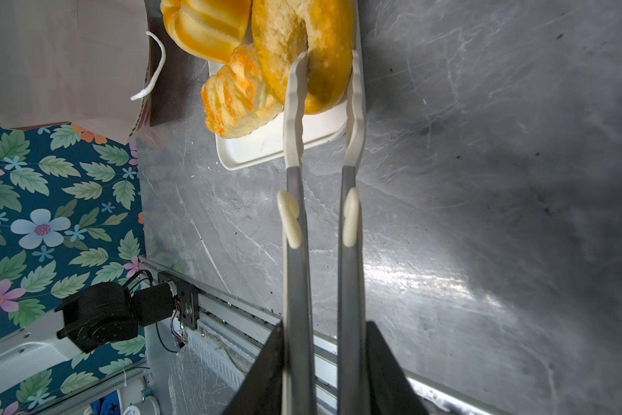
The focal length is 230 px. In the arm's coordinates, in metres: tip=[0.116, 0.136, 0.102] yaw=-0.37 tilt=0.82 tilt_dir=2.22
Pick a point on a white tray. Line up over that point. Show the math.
White tray: at (254, 149)
Where the gripper would land: (411, 269)
Gap right in the picture ≈ -0.183 m
Gap up in the picture ≈ 0.094 m
Picture right, in the arm's axes = (cos(yaw), sin(yaw)) = (cos(-0.37), sin(-0.37)) = (0.932, -0.362)
Picture up, in the arm's axes = (-sin(yaw), cos(yaw)) = (0.362, 0.932)
Move = gap right × picture right + gap up × picture up = -0.183 × (0.932, -0.362) + 0.094 × (0.362, 0.932) = (-0.137, 0.154) m
Goal = tip + move = (0.116, 0.136) + (-0.137, 0.154) = (-0.021, 0.290) m
Length of the move = √((-0.137)² + 0.154²) = 0.206 m
Lined up to begin with (within 0.02 m)? 0.206 ≥ 0.02, so no
